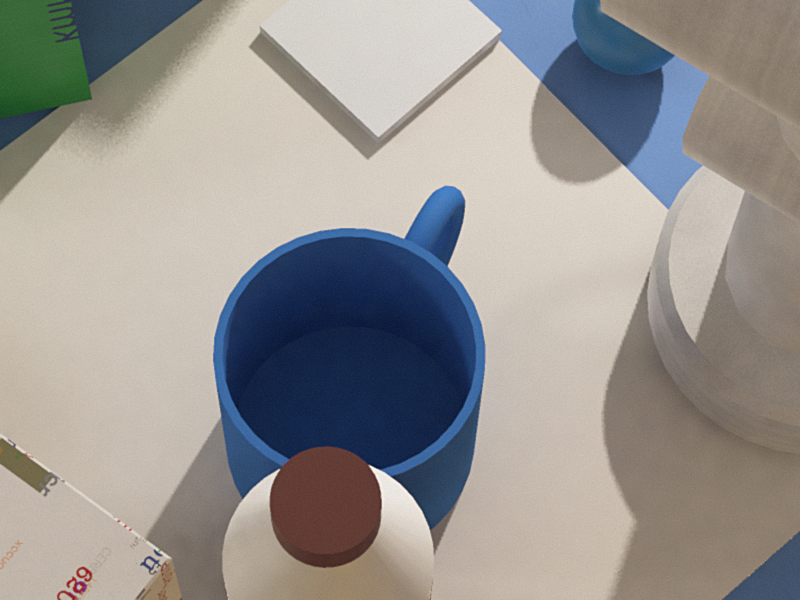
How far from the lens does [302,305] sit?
85.5cm

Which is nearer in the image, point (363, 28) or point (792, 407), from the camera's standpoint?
point (792, 407)

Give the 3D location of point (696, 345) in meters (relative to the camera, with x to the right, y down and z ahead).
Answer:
(0.100, 0.015, 0.849)

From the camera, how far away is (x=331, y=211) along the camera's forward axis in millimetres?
904

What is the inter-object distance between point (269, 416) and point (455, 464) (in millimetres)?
84

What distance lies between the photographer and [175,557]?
85.5 cm

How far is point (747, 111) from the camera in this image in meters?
0.721

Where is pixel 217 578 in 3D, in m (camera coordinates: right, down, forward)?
(-0.062, 0.094, 0.852)

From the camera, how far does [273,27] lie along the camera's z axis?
0.925 metres

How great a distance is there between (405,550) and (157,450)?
0.601 ft

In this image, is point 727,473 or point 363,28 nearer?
point 727,473

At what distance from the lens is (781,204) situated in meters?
0.744

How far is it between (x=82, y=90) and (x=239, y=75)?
0.189 feet

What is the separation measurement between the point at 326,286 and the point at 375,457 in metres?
0.063

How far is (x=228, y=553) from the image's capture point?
720mm

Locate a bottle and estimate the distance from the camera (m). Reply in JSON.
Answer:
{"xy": [328, 535], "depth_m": 0.670}

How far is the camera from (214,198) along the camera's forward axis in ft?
2.970

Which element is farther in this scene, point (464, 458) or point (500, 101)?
point (500, 101)
